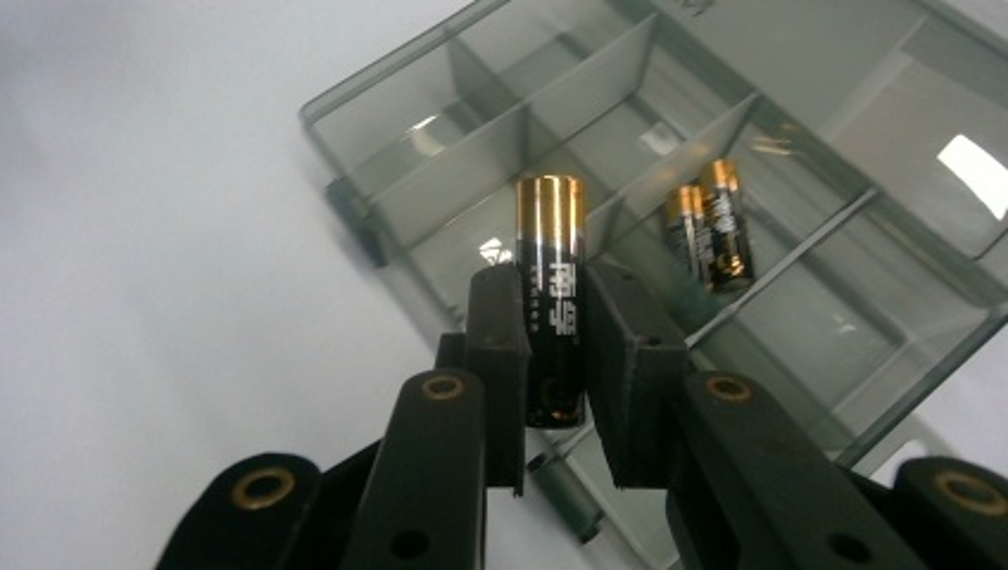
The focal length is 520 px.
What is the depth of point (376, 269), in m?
0.204
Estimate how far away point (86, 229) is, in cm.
21.8
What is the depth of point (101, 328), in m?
0.202
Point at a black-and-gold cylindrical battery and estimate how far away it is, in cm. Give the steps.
Pixel: (728, 267)
Endpoints: (706, 227), (744, 223)
Size in the image = sqrt((744 - 706)^2 + (227 - 223)^2) = 38 px
Actual size: about 1.3 cm
Depth = focal length * actual size / size in the image = 520 * 1.3 / 38 = 17.8 cm
